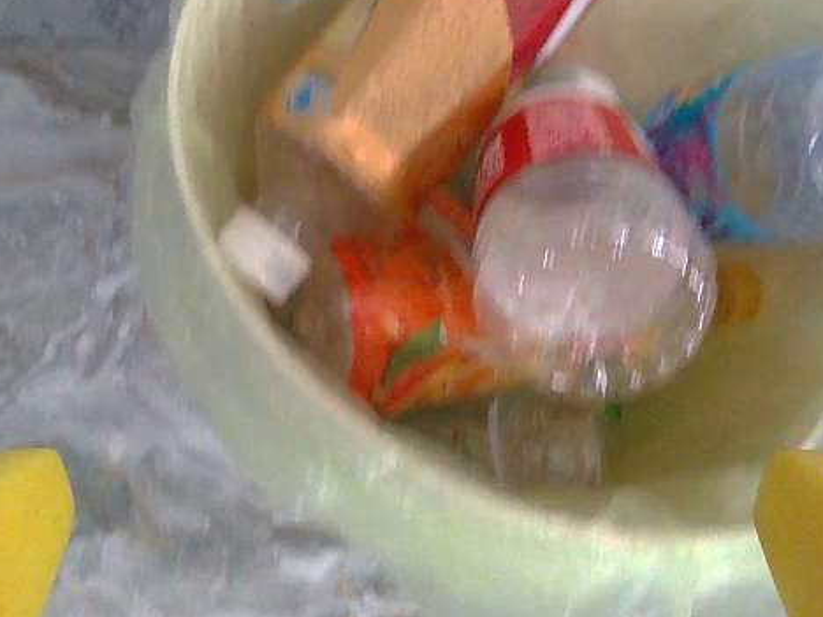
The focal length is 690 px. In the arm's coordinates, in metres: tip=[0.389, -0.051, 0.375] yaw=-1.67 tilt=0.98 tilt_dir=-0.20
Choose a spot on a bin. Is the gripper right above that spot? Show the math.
Bin: at (187, 183)
Spot straight below the gripper: (360, 548)
Offset right in the image ≈ -0.049 m
Offset up in the image ≈ 0.082 m
Image right, in the arm's axes = (cos(yaw), sin(yaw)) = (cos(-1.67), sin(-1.67)) = (-0.099, -0.995)
Image up, in the arm's axes = (-sin(yaw), cos(yaw)) = (0.995, -0.099)
Move = offset right · image right + offset up · image up = -0.049 · (-0.099, -0.995) + 0.082 · (0.995, -0.099) = (0.086, 0.041) m
New position = tip + move = (0.389, -0.051) + (0.086, 0.041) = (0.475, -0.010) m
Distance to move = √(0.086² + 0.041²) = 0.095 m
Lined up (within 0.02 m)? 0.095 ≥ 0.02, so no
